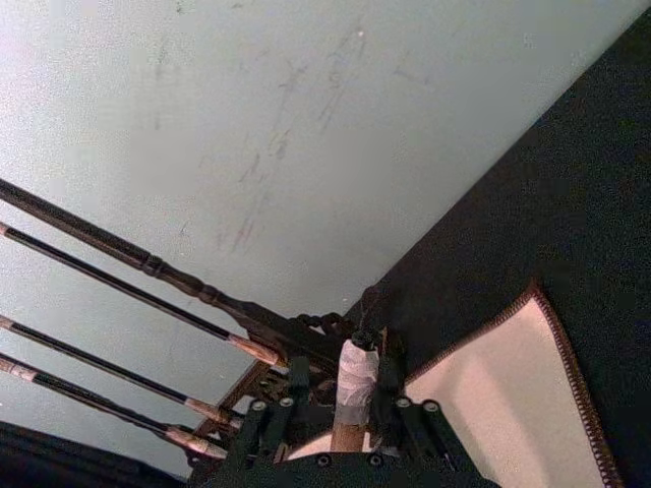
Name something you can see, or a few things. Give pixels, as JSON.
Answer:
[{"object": "whitish end cap", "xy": [356, 379]}]

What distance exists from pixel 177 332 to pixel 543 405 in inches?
20.37

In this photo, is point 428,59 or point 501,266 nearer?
point 501,266

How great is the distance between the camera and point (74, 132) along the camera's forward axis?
39.1 centimetres

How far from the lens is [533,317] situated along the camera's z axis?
0.22m

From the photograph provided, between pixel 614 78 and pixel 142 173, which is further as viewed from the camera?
pixel 142 173

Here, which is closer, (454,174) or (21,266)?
(454,174)

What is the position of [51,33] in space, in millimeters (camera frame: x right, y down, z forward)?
(-227, -177, 331)

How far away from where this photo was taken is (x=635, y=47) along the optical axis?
24.6cm

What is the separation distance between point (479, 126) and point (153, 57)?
27.8 cm

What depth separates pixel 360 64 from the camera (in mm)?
313

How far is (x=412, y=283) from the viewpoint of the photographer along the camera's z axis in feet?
1.23

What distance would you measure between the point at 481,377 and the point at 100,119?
0.39 m

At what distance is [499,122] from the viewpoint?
0.33 metres

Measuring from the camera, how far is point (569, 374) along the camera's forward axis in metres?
0.19

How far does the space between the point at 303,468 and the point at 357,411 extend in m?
0.05

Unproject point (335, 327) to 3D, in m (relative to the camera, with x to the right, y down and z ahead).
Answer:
(0.009, 0.064, 0.307)

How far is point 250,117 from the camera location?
354 mm
